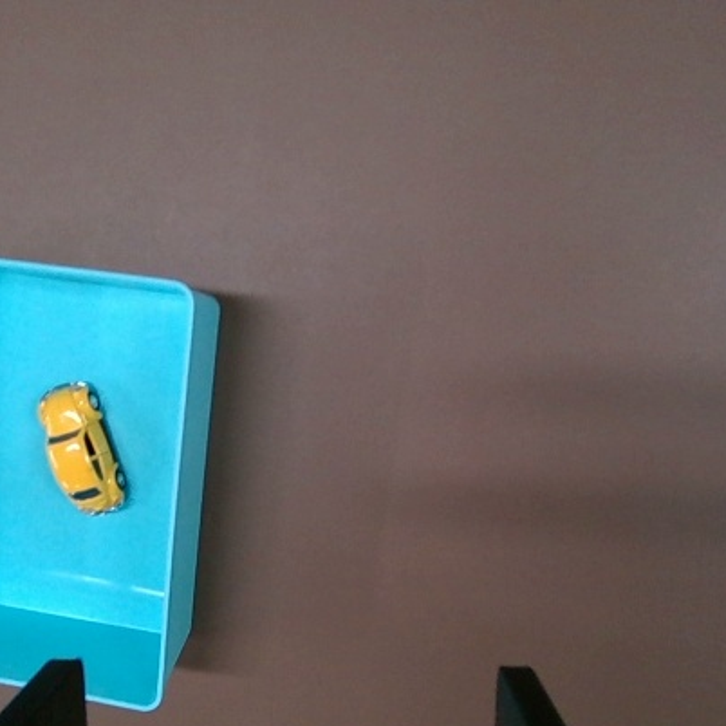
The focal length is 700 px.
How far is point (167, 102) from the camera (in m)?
0.539
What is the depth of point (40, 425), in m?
0.602
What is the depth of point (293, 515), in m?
0.592
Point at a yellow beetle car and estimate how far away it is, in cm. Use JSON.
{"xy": [83, 461], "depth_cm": 56.6}
